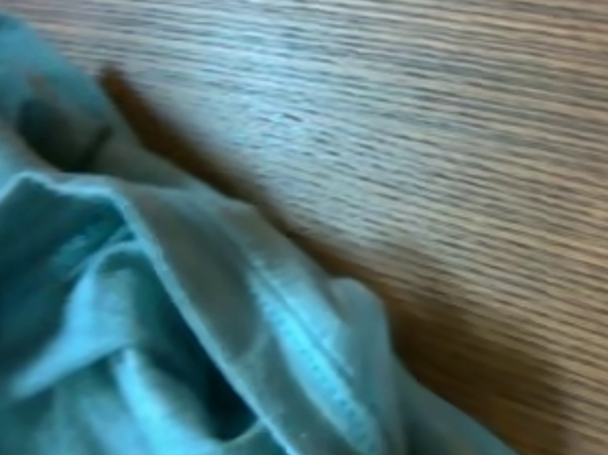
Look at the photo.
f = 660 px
Q: In the actual world, the point at 468,137 is how far from the point at 362,226 (mm)? Reply in plain English.
A: distance from the point at 468,137 to the point at 362,226 is roughly 30 mm
Q: How far are the point at 421,261 and the point at 53,445 from each other (mm)? Reply in plain English.
A: The 3D distance between the point at 421,261 and the point at 53,445 comes to 78 mm.
Q: Is the point at 53,445 at less than 60 mm from the camera?
A: No.
Q: Is the camera more than 90 mm away from the point at 487,189?
A: Yes.
Q: What's the distance from my viewpoint to the point at 100,382 (mm)? Reply in plain English.
A: The z-distance from the camera to the point at 100,382 is 122 mm.
Q: Estimate how far from the lens the point at 468,137 is. In mm, please. Reply in plain English.
A: From where the picture was taken, the point at 468,137 is about 138 mm away.
